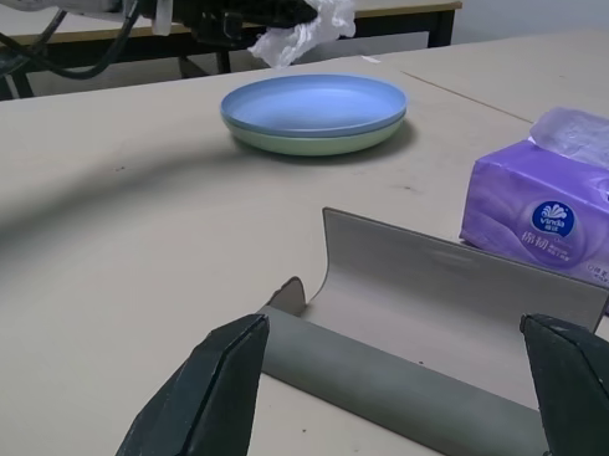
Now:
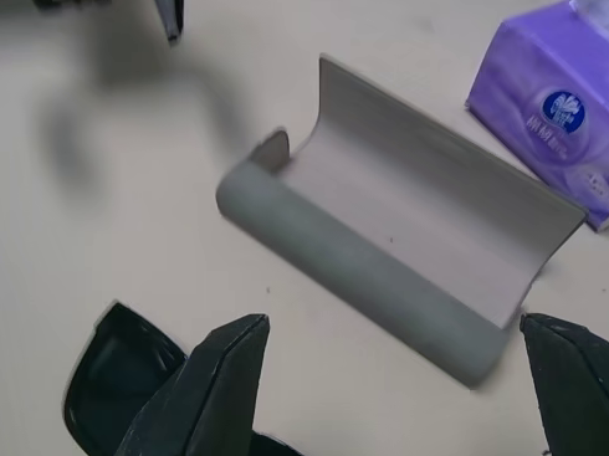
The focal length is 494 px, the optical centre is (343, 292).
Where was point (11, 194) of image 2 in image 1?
[39, 373]
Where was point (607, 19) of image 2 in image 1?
[564, 144]
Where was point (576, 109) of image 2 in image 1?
[564, 214]
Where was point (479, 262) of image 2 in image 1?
[516, 368]
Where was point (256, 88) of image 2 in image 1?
[267, 254]
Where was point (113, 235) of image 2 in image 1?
[140, 397]
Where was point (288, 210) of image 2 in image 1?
[315, 342]
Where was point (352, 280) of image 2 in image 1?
[391, 400]
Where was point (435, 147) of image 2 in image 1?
[444, 266]
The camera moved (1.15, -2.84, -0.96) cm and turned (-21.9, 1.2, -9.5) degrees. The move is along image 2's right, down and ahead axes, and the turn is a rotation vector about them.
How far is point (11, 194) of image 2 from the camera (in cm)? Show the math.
In image 1: (39, 373)
Lens distortion: small
With the camera's turn undone = (39, 373) rotated by (21.9, -1.2, 9.5) degrees = (21, 127)
Parallax in y = 127 - 194 = -67 px
Pixels from centre = 127 - 292 = -165 px
Depth = (focal length · move down - pixels from centre · move ahead) / parallax = (494 · (-2.84) - (-165) · (-0.96)) / (-67) = (-1402.96 - 158.4) / (-67) = -1561.36 / (-67) = 23.3 cm
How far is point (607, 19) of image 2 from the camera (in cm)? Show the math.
In image 1: (564, 144)
Lens distortion: small
With the camera's turn undone = (564, 144) rotated by (21.9, -1.2, 9.5) degrees = (638, -47)
Parallax in y = -47 - 19 = -66 px
Pixels from centre = -47 - 292 = -339 px
Depth = (focal length · move down - pixels from centre · move ahead) / parallax = (494 · (-2.84) - (-339) · (-0.96)) / (-66) = (-1402.96 - 325.44) / (-66) = -1728.4 / (-66) = 26.2 cm
